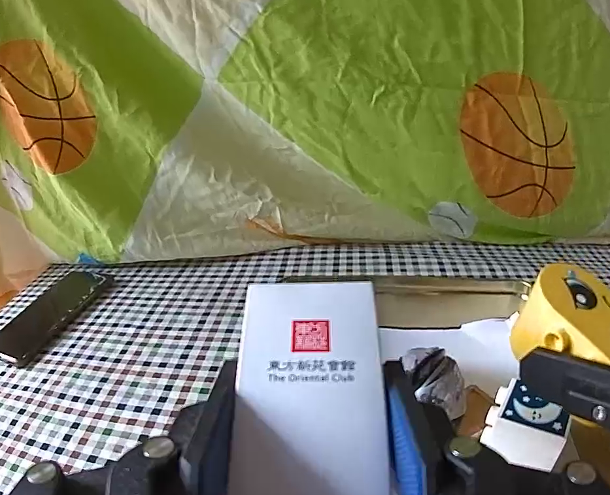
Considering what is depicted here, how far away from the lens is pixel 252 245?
442 mm

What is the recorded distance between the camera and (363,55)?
13.26 inches

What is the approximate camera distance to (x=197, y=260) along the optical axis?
1.460 feet

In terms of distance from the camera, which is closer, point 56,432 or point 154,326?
point 56,432

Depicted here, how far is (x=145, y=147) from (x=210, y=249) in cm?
13.1

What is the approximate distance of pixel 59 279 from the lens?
417 millimetres

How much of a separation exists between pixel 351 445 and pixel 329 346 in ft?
0.094

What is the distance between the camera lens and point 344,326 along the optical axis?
4.40 inches

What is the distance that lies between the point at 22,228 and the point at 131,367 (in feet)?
0.950

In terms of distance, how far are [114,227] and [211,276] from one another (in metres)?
0.122

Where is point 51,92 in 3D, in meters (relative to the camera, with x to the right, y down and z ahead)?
(-0.267, -0.168, 0.339)

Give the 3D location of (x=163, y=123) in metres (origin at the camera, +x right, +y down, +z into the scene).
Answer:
(-0.143, -0.127, 0.375)

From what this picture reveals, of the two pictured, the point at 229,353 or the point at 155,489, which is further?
the point at 229,353

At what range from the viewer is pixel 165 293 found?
38.1 cm

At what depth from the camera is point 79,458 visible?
0.194 metres

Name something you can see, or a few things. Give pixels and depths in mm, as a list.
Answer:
- dark phone [51,318]: 330 mm
- yellow block [584,321]: 110 mm
- white box [309,380]: 101 mm
- white moon block [528,422]: 148 mm
- gold metal tray [453,292]: 286 mm

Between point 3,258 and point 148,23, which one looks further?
point 3,258

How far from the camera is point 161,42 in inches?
13.35
